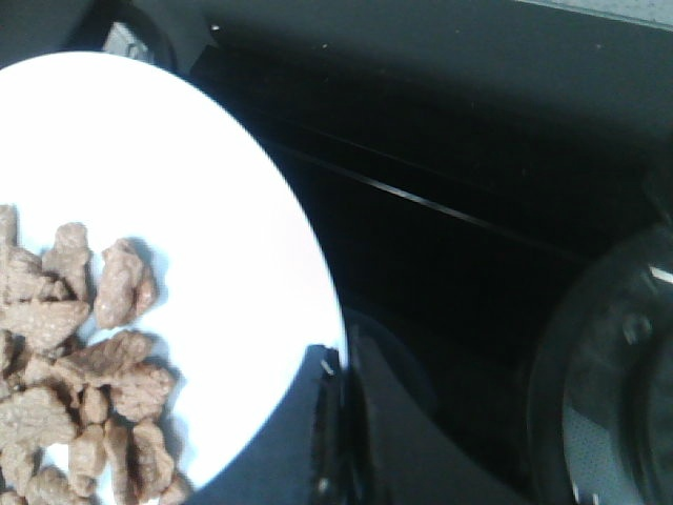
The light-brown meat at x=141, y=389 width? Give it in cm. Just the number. 1.5
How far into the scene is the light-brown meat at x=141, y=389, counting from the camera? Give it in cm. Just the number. 14.1
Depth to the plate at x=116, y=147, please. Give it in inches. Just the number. 5.6
